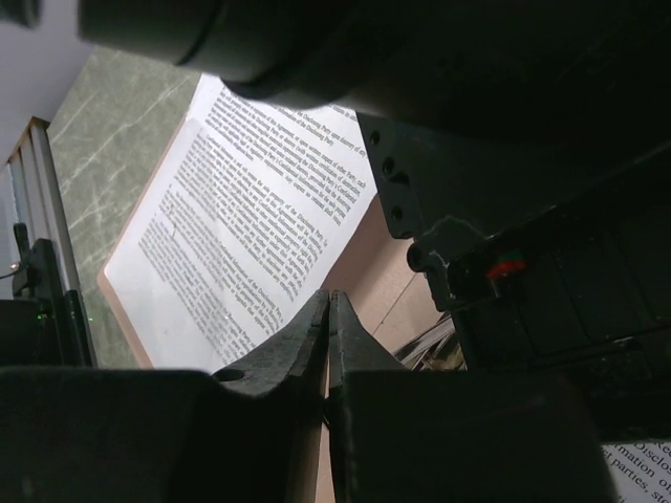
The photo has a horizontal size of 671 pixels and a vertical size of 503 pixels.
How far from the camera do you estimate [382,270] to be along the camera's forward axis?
19.3 centimetres

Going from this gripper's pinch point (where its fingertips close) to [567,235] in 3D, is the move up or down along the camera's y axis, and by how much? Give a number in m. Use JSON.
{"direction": "up", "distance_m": 0.021}

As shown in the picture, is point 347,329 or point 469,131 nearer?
point 469,131

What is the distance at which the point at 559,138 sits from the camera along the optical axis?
6.1 centimetres

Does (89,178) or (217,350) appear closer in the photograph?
(217,350)

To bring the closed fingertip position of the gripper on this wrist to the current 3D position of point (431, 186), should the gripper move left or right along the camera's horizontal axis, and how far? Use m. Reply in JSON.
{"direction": "right", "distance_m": 0.022}

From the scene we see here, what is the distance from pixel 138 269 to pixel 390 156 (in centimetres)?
28.5

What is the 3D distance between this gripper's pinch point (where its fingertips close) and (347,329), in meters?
0.047

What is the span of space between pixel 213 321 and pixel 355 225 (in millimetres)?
113

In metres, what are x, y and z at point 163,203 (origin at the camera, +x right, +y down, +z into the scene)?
(-0.138, -0.035, 0.312)

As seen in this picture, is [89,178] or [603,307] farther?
[89,178]

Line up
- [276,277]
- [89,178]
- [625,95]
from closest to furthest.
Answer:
[625,95], [276,277], [89,178]

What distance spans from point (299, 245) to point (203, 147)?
0.127 m

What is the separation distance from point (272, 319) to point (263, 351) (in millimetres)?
139

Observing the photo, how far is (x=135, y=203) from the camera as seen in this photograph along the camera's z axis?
13.22 inches

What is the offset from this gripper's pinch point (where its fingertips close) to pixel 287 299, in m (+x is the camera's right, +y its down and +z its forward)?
(-0.025, 0.008, 0.073)

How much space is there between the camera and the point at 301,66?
0.143 feet

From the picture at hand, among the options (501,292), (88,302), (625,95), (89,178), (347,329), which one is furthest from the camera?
(89,178)

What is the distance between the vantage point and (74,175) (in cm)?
42.1

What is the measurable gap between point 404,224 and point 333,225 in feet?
0.425

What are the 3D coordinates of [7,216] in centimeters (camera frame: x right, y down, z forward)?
(-41.2, -4.0, 49.8)

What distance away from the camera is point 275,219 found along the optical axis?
9.41 inches

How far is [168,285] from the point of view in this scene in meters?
0.288

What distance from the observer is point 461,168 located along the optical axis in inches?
2.85

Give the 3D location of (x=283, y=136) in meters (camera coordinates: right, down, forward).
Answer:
(-0.036, -0.068, 0.249)

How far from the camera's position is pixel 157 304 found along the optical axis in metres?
0.290

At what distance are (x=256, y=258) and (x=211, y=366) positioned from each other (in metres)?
0.071
